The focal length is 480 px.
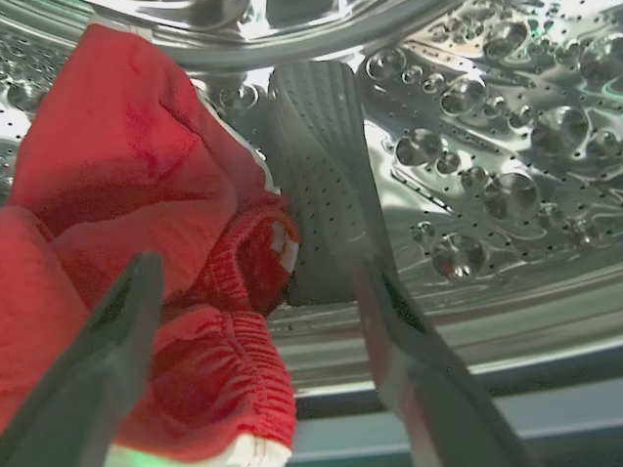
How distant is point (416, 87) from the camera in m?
0.271

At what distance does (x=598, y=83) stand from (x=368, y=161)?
0.385 ft

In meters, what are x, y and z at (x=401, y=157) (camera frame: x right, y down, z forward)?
(0.049, -0.041, 0.265)

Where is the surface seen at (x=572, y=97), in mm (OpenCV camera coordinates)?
(130, -68, 247)

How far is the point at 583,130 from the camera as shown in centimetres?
24.3

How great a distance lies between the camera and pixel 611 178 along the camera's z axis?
23.3 centimetres

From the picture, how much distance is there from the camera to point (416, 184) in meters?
0.261

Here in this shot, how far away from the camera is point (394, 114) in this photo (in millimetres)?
270

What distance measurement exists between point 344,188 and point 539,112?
10.6 centimetres

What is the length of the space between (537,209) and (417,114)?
0.259ft

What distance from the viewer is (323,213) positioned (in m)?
0.243

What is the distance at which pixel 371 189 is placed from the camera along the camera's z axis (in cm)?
25.0

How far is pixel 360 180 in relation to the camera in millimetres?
249

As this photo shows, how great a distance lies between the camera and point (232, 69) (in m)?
0.292

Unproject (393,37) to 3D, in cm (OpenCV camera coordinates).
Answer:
(4.7, -11.1, 27.4)
